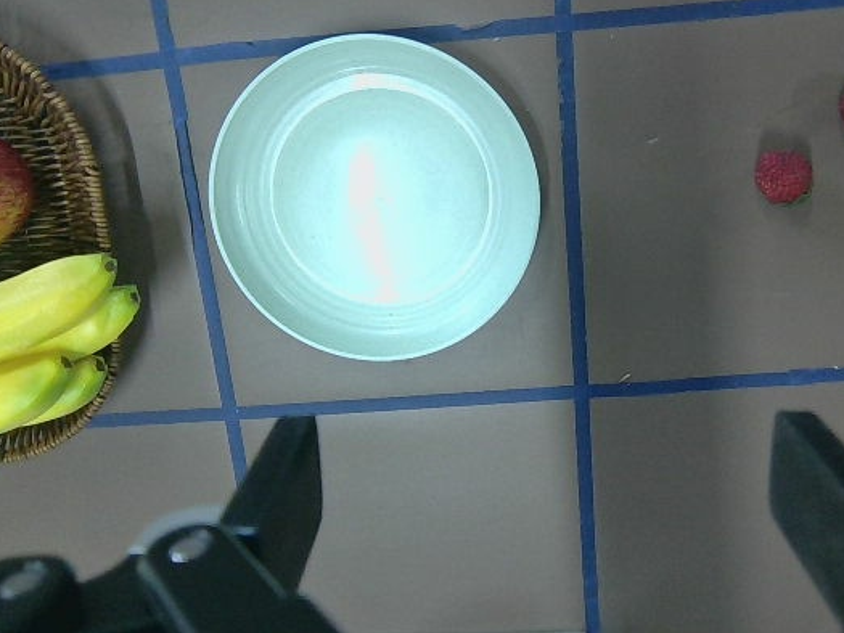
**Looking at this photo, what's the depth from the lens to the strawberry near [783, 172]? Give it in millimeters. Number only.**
432

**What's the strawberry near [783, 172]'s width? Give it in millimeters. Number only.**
31

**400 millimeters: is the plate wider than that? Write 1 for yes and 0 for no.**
0

